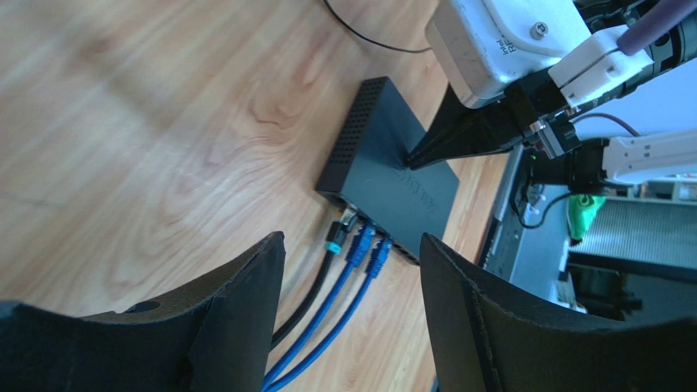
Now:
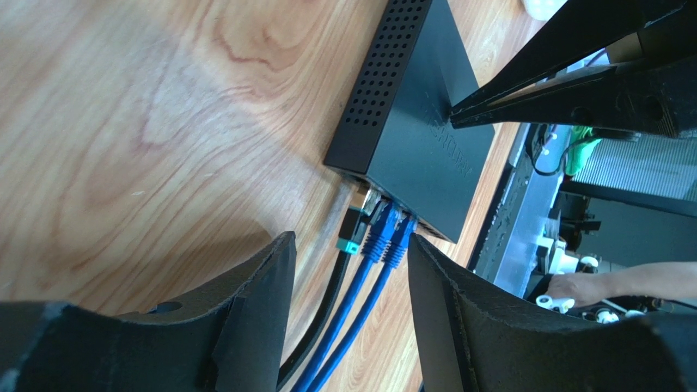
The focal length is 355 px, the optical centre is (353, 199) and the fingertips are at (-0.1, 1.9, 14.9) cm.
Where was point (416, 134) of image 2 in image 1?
[382, 172]
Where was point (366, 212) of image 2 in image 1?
[344, 223]
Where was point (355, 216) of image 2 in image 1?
[336, 226]
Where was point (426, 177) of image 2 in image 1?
[392, 204]
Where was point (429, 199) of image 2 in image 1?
[401, 225]
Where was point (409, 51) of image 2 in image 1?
[369, 118]
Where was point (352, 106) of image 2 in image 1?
[334, 153]
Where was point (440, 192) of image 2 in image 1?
[410, 220]
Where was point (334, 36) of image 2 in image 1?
[321, 110]
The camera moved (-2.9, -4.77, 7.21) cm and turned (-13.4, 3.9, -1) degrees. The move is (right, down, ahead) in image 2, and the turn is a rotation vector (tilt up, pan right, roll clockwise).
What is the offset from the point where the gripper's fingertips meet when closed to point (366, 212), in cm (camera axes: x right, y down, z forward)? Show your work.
Same point in image 1: (344, 223)
Lens distortion: small
With the camera's turn undone = (344, 223) rotated by (13.4, -3.9, 1) degrees = (320, 139)
Parallax in y = 139 - 212 = -73 px
Pixels from centre = 139 - 199 = -60 px
Depth = (focal length * move down - pixels from centre * move ahead) / parallax = (355 * (-4.77) - (-60) * 7.21) / (-73) = (-1693.35 - (-432.6)) / (-73) = -1260.75 / (-73) = 17.3 cm
Right of the camera = (x - centre x) * depth / focal length = (366 - 353) * 17.3 / 355 = 0.6 cm
Down from the camera = (y - centre y) * depth / focal length = (212 - 199) * 17.3 / 355 = 0.6 cm
Offset = (right, down, depth) - fingertips = (0.6, 0.6, 17.3) - (-0.1, 1.9, 14.9) = (0.7, -1.3, 2.4) cm
If I closed now, would that point be between the fingertips? no
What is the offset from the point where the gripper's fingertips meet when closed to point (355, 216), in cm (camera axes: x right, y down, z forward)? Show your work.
Same point in image 1: (336, 226)
Lens distortion: small
With the camera's turn undone = (336, 226) rotated by (13.4, -3.9, 1) degrees = (312, 142)
Parallax in y = 142 - 216 = -74 px
Pixels from centre = 142 - 199 = -57 px
Depth = (focal length * move down - pixels from centre * move ahead) / parallax = (355 * (-4.77) - (-57) * 7.21) / (-74) = (-1693.35 - (-410.97)) / (-74) = -1282.38 / (-74) = 17.3 cm
Right of the camera = (x - centre x) * depth / focal length = (355 - 353) * 17.3 / 355 = 0.1 cm
Down from the camera = (y - centre y) * depth / focal length = (216 - 199) * 17.3 / 355 = 0.8 cm
Offset = (right, down, depth) - fingertips = (0.1, 0.8, 17.3) - (-0.1, 1.9, 14.9) = (0.2, -1.1, 2.4) cm
If I closed now, would that point be between the fingertips? no
